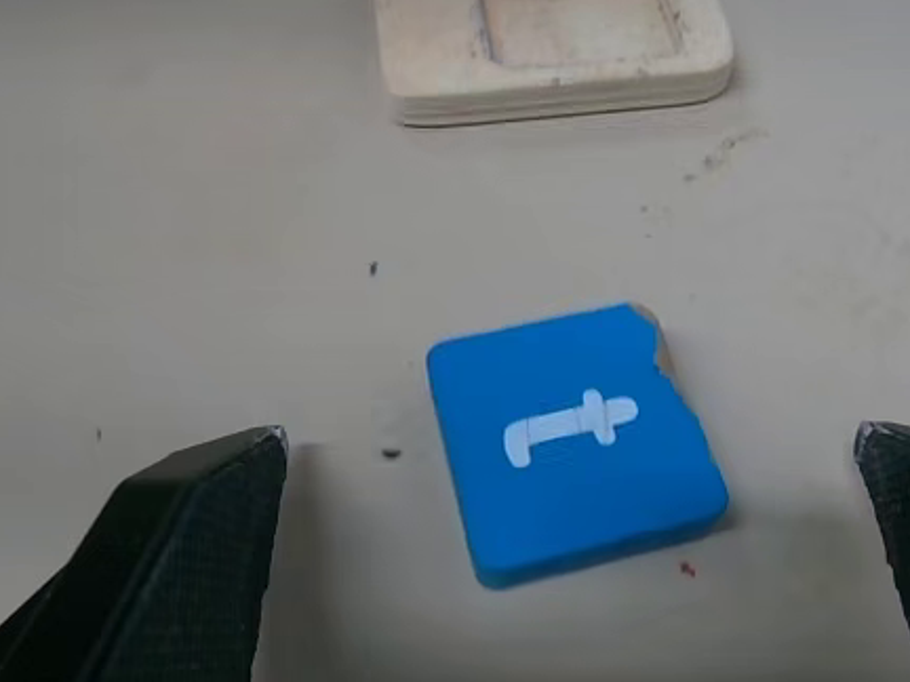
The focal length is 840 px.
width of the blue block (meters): 0.029
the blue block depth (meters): 0.097
